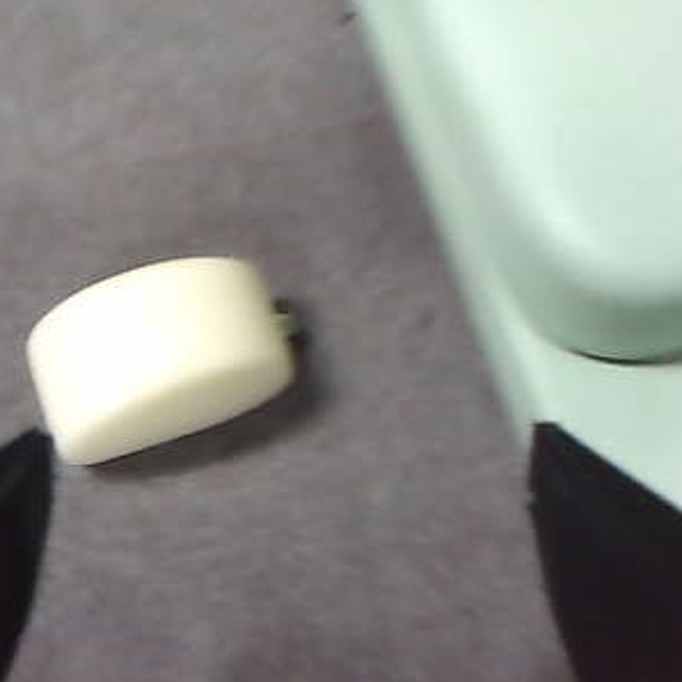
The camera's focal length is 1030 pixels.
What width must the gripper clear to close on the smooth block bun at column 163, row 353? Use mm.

44 mm

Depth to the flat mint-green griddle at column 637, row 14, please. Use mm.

224 mm

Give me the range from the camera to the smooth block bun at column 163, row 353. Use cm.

24.3 cm

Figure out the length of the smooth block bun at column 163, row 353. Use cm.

6.5 cm

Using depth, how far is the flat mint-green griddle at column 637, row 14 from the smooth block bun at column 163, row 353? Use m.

0.131 m

